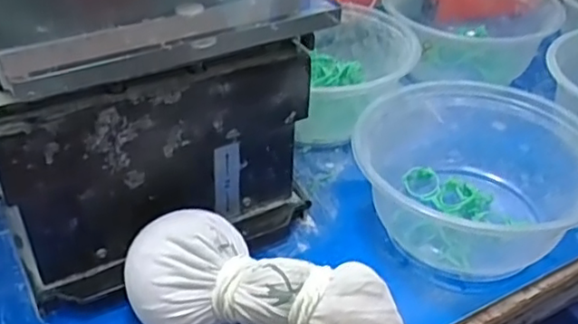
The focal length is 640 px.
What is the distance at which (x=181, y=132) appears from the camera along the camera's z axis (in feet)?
1.005

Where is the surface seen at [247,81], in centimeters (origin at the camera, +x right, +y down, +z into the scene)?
(-2.0, -3.9, 31.2)

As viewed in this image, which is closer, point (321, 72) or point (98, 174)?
point (98, 174)

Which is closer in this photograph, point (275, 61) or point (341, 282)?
point (341, 282)

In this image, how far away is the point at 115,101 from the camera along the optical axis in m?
0.280

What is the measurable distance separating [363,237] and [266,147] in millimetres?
83

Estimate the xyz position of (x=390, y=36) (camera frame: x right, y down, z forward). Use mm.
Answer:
(74, -92, 472)

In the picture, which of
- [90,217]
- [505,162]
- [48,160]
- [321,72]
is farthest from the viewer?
[321,72]

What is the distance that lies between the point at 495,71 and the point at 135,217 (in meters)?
0.321

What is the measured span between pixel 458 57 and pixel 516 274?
0.221 meters

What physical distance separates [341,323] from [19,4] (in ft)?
0.626

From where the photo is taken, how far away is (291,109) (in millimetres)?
336

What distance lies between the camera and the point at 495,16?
55.2 centimetres

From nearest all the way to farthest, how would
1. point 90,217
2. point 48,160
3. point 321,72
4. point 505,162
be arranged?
point 48,160
point 90,217
point 505,162
point 321,72

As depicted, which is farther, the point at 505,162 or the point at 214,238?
the point at 505,162

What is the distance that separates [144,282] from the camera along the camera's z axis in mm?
290

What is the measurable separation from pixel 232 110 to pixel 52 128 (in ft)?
0.286

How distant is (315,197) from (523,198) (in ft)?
0.414

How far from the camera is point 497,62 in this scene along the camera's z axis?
0.512 metres

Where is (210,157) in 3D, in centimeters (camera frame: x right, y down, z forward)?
(-4.1, -0.3, 33.0)

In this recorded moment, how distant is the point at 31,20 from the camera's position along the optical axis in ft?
0.819

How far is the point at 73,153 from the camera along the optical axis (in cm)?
28.1

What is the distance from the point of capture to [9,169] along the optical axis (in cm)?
26.9
